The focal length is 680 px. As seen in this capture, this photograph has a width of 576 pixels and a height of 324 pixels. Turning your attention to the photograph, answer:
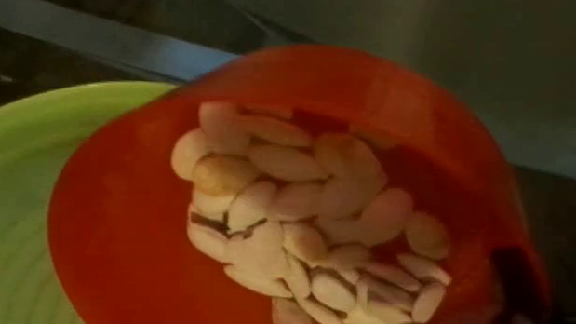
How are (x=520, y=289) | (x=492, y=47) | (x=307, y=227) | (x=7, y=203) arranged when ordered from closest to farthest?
(x=520, y=289) < (x=307, y=227) < (x=7, y=203) < (x=492, y=47)

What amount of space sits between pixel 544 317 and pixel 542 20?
0.258 meters

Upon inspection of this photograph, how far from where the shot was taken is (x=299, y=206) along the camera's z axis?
0.630 feet

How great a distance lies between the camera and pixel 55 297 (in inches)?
10.56

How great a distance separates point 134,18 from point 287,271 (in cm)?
12.9

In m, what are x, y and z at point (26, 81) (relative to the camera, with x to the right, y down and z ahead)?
(-0.092, -0.028, 0.268)

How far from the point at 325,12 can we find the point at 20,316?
170 mm

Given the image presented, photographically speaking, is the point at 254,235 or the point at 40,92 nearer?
the point at 254,235

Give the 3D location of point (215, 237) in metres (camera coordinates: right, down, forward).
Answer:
(-0.020, 0.022, 0.200)

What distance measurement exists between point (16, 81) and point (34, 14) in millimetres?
25

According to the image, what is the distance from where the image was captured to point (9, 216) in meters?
0.260

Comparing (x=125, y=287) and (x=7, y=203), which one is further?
(x=7, y=203)

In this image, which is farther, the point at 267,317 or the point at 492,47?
the point at 492,47

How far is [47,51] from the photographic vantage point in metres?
0.270

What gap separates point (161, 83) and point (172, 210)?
96mm

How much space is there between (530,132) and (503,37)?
52 millimetres

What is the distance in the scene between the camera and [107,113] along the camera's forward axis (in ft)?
0.845

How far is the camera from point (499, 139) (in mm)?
341

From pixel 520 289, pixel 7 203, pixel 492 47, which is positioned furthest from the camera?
pixel 492 47

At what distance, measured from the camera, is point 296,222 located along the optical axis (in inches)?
7.61

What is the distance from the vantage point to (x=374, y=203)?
0.190 m

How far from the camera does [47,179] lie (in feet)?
0.866

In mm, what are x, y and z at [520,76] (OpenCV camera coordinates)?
(120, -45, 343)
